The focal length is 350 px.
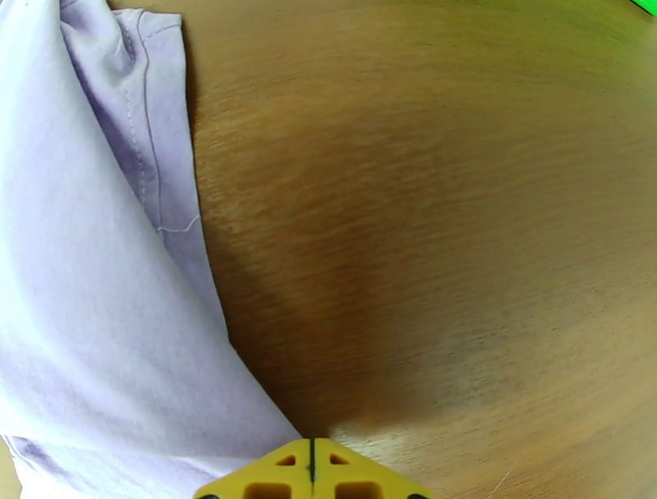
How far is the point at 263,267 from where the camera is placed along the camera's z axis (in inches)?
4.18

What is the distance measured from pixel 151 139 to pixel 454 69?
0.105 m

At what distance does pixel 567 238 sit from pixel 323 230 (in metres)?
0.089

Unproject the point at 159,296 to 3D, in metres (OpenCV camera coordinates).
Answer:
(-0.050, 0.008, 0.099)

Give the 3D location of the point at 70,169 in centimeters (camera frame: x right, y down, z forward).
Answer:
(-8.9, -3.6, 9.2)

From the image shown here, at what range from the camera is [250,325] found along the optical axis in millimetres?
109

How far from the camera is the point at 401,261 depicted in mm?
104

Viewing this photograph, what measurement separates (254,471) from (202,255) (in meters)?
0.067

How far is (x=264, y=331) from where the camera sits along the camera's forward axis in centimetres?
10.9

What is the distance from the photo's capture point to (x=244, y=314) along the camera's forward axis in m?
0.108

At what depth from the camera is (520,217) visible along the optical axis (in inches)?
3.94

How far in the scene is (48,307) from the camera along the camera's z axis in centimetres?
10.0

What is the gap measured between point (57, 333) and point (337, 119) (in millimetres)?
129

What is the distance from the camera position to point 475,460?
11.2 centimetres

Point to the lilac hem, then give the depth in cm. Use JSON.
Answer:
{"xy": [82, 288], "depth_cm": 9.9}
